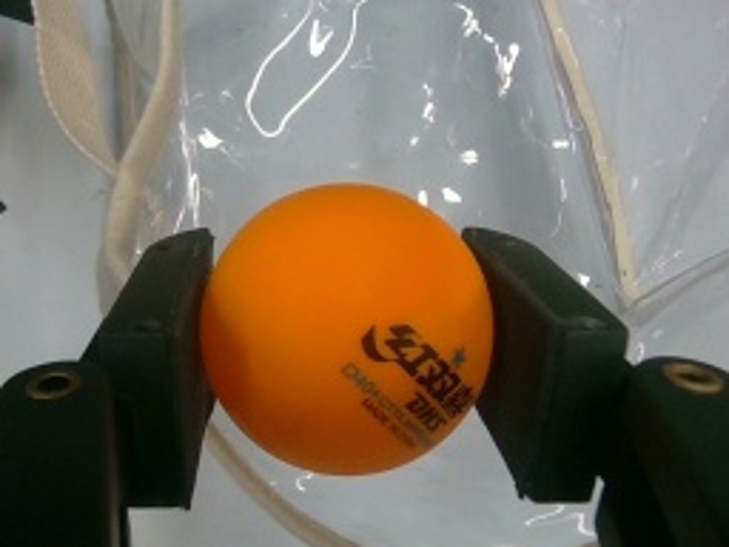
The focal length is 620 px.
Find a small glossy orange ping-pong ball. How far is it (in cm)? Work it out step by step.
Pixel: (348, 314)
Endpoints: (230, 242), (460, 414)
Apparent size = √((460 − 230)² + (414 − 242)²) = 287 px
True size ≈ 4.2 cm
Depth = focal length × true size ÷ apparent size = 620 × 4.2 ÷ 287 = 9.1 cm
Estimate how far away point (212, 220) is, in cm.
33.9
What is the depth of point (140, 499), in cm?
8.3
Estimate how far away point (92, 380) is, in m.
0.074
